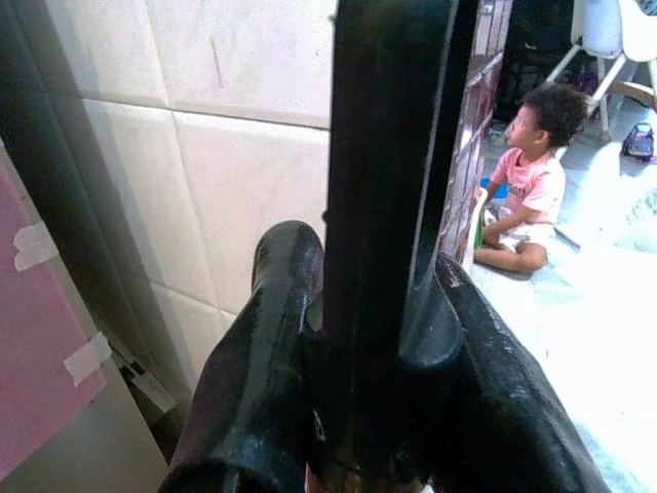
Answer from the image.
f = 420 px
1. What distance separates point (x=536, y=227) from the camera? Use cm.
Around 122.0 cm.
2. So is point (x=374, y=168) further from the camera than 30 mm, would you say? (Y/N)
Y.
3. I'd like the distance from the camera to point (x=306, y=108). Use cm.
I'd estimate 31.6 cm.
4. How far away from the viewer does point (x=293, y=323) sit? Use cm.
Estimated at 6.5 cm.
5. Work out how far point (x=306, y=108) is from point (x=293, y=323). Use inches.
My estimate is 10.9 in.
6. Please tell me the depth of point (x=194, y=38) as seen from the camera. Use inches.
Point (x=194, y=38) sits about 13.4 in away.
